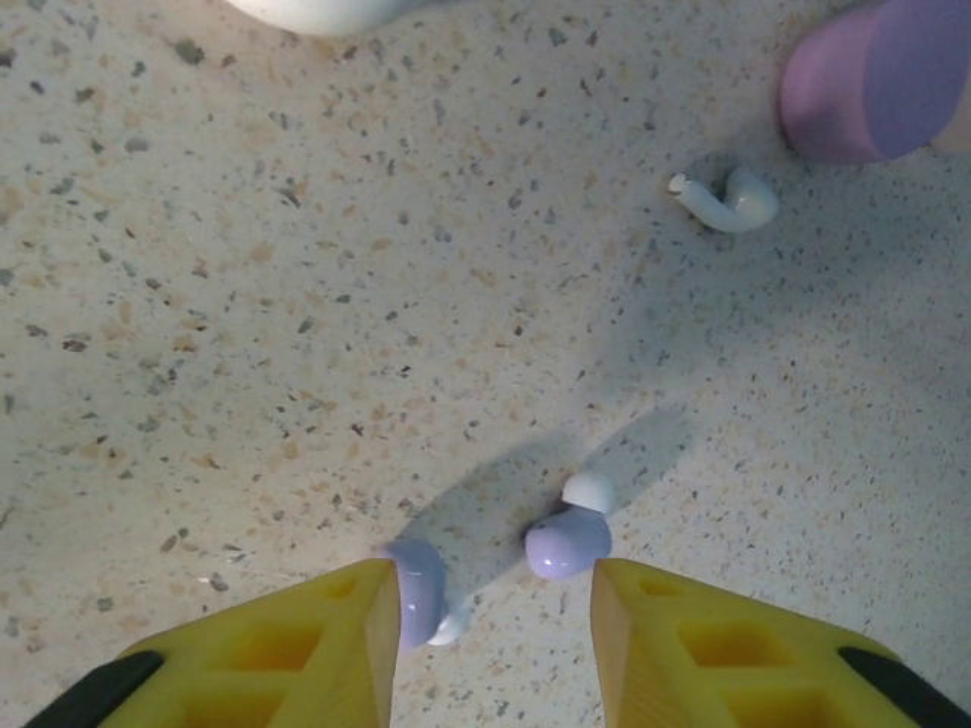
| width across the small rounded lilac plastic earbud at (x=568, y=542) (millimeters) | 17 |
